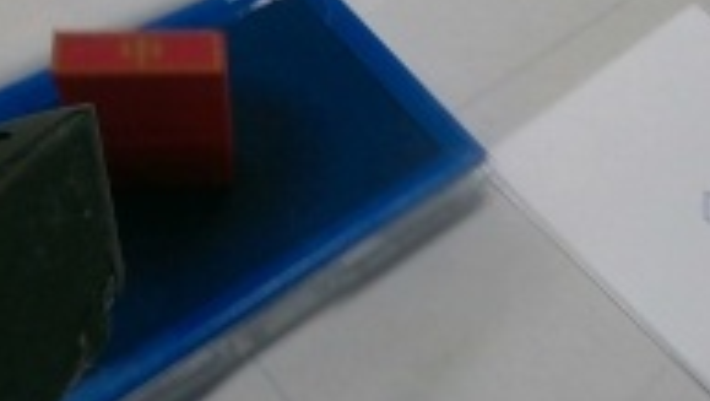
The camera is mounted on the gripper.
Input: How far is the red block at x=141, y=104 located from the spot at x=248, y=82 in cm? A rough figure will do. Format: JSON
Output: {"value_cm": 5}
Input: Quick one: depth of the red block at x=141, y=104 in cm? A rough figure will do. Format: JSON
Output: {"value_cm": 17}
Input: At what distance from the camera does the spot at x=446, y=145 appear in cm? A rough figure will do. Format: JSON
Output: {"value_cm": 21}
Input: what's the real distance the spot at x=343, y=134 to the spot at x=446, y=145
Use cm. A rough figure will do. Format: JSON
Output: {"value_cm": 3}
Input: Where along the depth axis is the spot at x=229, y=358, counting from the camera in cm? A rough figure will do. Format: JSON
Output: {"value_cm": 19}
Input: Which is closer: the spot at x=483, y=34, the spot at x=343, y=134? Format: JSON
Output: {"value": "spot at x=343, y=134"}
